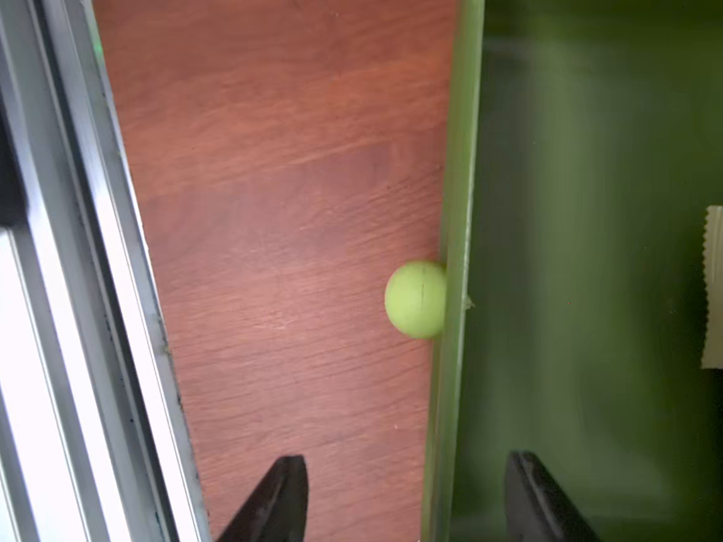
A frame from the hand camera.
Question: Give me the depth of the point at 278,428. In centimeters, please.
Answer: Estimated at 18.4 centimeters.

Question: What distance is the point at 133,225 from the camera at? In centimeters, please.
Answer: Roughly 19.5 centimeters.

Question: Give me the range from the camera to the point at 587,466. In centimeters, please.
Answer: Maybe 16.4 centimeters.

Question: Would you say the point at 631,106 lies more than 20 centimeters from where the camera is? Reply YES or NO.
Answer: NO

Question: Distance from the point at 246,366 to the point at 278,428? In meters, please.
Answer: Somewhere around 0.027 meters.

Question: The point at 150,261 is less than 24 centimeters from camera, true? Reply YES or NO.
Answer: YES

